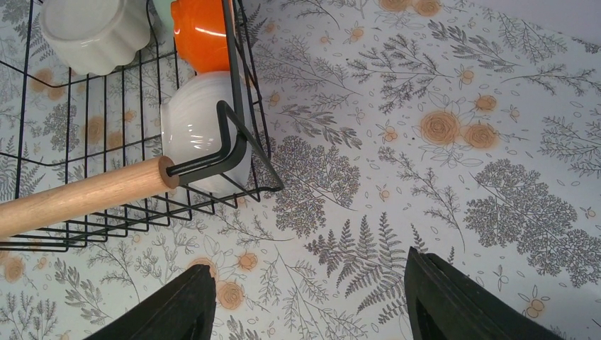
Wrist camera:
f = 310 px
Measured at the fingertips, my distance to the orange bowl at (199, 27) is 27.8 cm.
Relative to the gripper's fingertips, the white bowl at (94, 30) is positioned 27.1 cm left, 7.1 cm up and 33.9 cm forward.
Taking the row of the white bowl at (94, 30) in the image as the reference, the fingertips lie below it.
